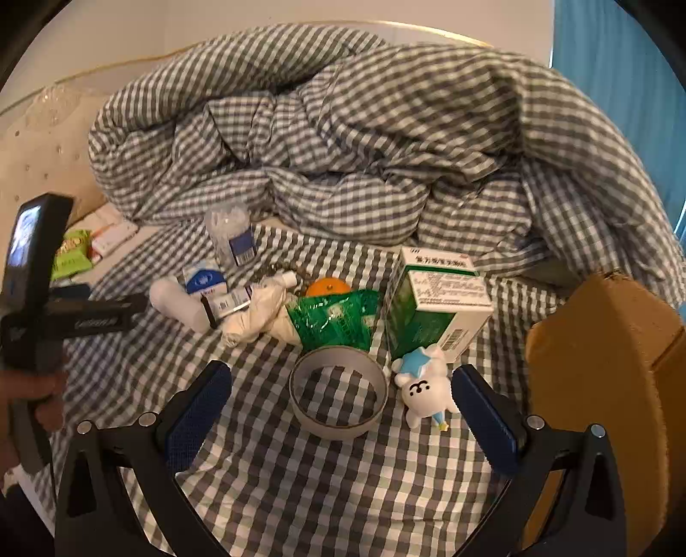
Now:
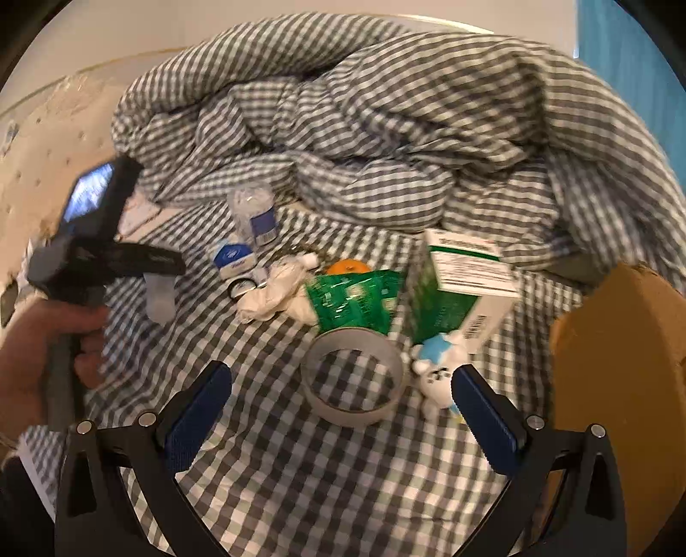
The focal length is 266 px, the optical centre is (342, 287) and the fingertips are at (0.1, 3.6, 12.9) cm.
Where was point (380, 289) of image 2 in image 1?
[360, 307]
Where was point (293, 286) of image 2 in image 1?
[276, 308]
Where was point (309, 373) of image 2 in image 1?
[296, 391]
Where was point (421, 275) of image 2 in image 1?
[398, 291]
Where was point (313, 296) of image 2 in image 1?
[295, 317]
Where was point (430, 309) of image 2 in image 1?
[408, 324]
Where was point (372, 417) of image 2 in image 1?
[359, 430]
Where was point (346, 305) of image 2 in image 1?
[328, 324]
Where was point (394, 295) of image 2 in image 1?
[373, 312]
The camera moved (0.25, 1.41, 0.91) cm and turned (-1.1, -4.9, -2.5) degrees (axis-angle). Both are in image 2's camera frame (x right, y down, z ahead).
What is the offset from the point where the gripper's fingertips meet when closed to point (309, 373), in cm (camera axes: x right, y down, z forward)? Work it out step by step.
In image 1: (296, 391)
Lens distortion: small
Without the rotation = (296, 391) rotated by (1.1, 4.9, 2.5) degrees = (315, 382)
Parallax in y = 382 - 373 = 9 px, too small to triangulate
Estimated depth ≈ 22.1 cm
Right of the camera ≈ -2.9 cm
Down from the camera ≈ 7.4 cm
From the fingertips = (right, down, depth) - fingertips = (-2.9, 7.4, 22.1) - (0.1, 3.6, 12.9) = (-3.0, 3.8, 9.2) cm
Between the fingers? no
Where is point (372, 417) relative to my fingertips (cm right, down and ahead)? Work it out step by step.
In image 1: (359, 430)
Lens distortion: too large to triangulate
Estimated depth ≈ 18.4 cm
Right of the camera ≈ 2.2 cm
Down from the camera ≈ 9.9 cm
From the fingertips = (right, down, depth) - fingertips = (2.2, 9.9, 18.4) - (0.1, 3.6, 12.9) = (2.1, 6.3, 5.5) cm
Between the fingers? no
